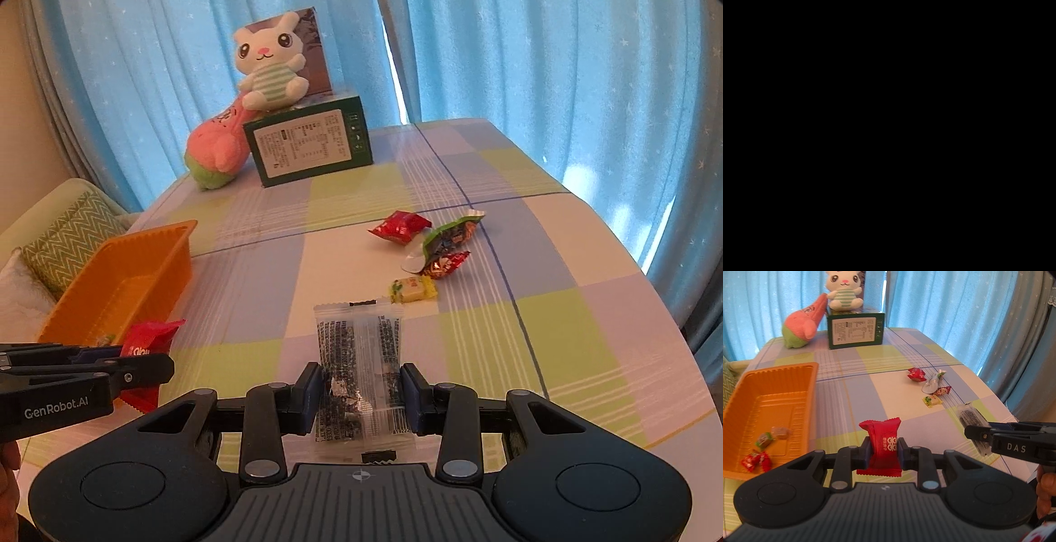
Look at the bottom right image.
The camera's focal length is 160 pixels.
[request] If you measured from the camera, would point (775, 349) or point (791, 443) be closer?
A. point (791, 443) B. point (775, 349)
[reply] A. point (791, 443)
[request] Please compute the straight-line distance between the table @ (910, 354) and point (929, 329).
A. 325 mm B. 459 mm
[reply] B. 459 mm
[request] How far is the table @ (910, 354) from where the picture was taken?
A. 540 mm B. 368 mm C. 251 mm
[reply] A. 540 mm
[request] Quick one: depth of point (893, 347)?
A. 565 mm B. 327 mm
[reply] A. 565 mm
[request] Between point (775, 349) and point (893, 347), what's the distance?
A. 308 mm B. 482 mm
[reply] B. 482 mm
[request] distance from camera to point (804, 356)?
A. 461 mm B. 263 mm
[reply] A. 461 mm
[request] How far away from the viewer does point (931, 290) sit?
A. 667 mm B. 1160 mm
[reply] A. 667 mm
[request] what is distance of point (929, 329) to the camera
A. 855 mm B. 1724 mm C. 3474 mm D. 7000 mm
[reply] A. 855 mm
